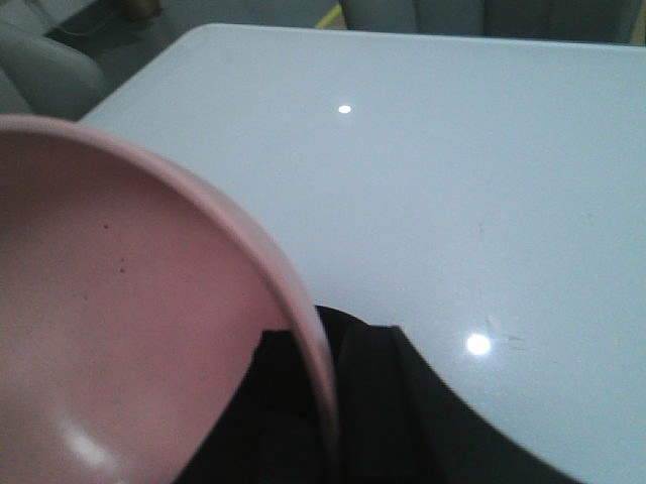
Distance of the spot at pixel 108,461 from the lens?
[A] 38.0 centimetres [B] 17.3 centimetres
[B]
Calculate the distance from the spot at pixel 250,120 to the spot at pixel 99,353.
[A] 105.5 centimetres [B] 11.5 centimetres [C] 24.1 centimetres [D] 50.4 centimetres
[D]
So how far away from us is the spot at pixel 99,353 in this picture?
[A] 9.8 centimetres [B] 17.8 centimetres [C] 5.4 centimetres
[B]
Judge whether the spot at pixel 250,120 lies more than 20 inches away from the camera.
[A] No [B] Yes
[B]
